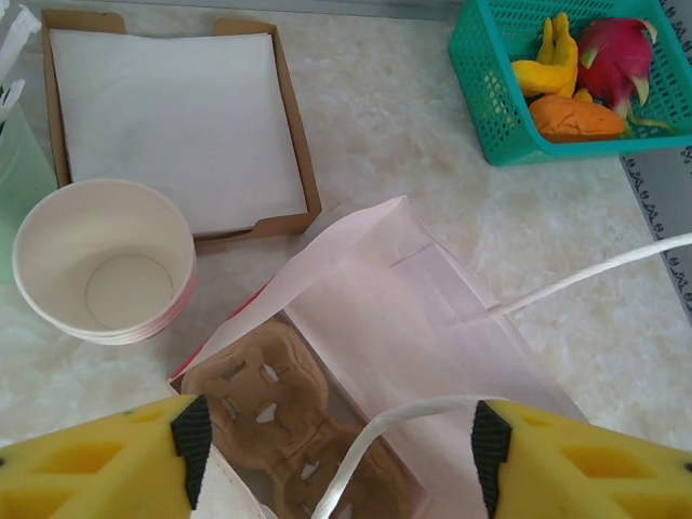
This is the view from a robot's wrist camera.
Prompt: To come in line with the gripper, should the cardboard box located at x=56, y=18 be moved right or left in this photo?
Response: Right

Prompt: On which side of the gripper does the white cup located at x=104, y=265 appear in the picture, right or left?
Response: Left

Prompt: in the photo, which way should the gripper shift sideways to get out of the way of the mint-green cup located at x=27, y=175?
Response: Right

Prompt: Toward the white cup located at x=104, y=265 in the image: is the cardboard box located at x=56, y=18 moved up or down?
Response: Down

